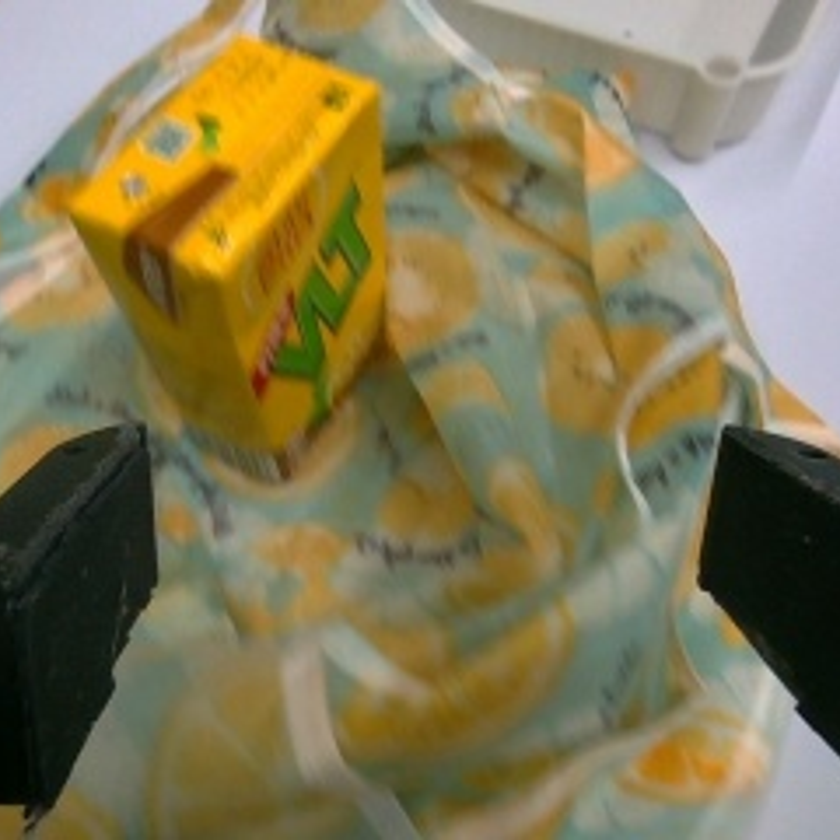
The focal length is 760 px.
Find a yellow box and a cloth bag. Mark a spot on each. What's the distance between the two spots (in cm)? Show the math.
Yellow box: at (225, 218), depth ≈ 15.4 cm
Cloth bag: at (474, 691), depth ≈ 16.9 cm
Offset across the image ≈ 11.4 cm
Depth offset = 16.9 - 15.4 = 1.5 cm
Straight-line distance = √(offset across the image² + depth offset²) = √(11.4² + 1.5²) = 11.5 cm
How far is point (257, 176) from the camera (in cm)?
15.8
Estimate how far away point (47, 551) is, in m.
0.070
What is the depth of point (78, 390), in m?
0.242
